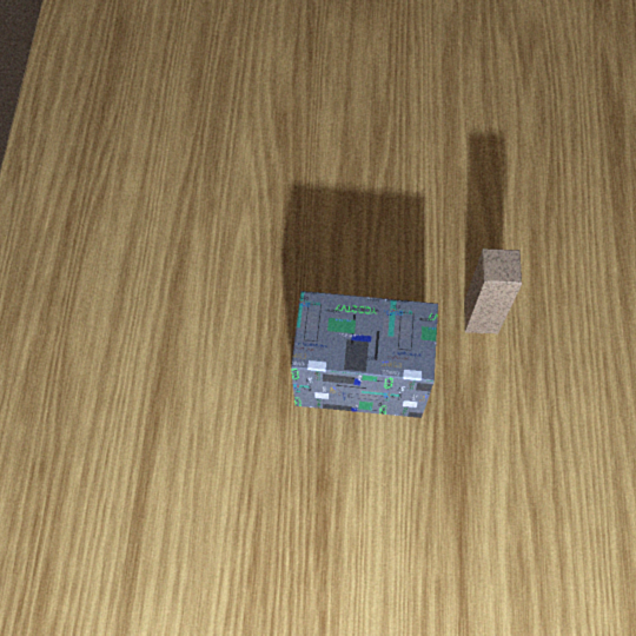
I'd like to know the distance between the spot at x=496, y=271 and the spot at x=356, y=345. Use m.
About 0.092m
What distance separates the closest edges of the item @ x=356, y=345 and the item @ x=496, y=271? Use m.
About 0.028m
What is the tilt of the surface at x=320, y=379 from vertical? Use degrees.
About 0°
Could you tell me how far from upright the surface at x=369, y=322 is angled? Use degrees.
About 90°
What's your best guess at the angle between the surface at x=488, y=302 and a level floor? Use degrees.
About 90°
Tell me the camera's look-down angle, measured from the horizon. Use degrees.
About 66°
